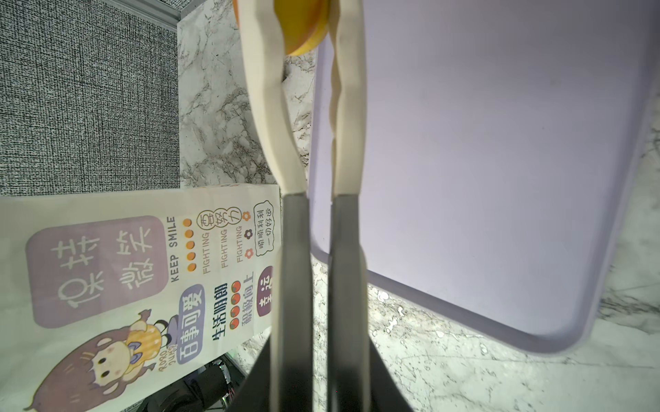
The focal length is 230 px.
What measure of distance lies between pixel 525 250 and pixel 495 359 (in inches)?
3.88

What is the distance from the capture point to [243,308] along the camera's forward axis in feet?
1.065

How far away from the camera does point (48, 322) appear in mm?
177

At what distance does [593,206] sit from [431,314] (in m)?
0.152

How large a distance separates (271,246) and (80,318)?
209 mm

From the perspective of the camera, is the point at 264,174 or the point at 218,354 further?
the point at 264,174

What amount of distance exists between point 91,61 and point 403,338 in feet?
2.613

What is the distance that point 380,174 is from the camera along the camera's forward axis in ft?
0.845

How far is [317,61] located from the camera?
0.976ft

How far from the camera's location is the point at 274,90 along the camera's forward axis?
7.2cm

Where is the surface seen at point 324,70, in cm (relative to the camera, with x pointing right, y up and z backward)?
(0.5, 15.3, -29.5)

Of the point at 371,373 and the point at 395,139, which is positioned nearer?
the point at 371,373

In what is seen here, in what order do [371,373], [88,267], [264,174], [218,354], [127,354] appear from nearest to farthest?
[371,373], [88,267], [127,354], [218,354], [264,174]

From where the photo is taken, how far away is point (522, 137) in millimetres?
181

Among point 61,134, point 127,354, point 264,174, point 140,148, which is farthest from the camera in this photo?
point 140,148

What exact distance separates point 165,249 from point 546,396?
0.360 meters

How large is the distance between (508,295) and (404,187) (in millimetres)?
122

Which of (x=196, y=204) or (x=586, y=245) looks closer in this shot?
(x=586, y=245)

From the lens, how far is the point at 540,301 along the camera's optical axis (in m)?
0.182

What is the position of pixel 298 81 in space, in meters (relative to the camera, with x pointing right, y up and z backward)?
(-0.031, 0.157, -0.332)

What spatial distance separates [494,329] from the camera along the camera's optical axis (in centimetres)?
19.6

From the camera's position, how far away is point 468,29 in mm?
198

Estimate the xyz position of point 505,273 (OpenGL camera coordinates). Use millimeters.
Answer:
(156, -59, -194)
